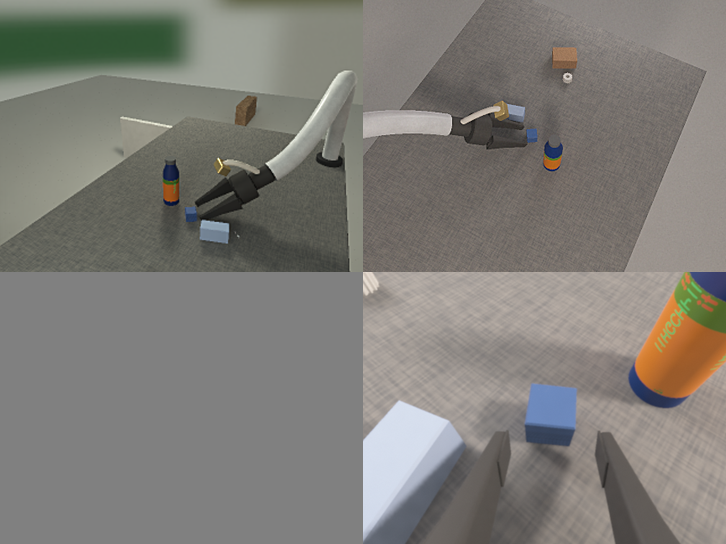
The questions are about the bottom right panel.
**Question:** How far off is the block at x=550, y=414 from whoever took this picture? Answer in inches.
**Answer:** About 5.2in.

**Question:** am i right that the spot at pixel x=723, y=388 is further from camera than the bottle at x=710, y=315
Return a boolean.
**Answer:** True

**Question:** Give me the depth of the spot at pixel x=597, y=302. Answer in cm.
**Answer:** About 23.2cm.

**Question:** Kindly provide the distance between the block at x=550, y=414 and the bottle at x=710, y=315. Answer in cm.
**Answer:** About 9.2cm.

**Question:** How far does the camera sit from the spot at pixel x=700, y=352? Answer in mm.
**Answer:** About 122mm.

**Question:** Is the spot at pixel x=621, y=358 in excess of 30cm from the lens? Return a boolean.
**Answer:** False

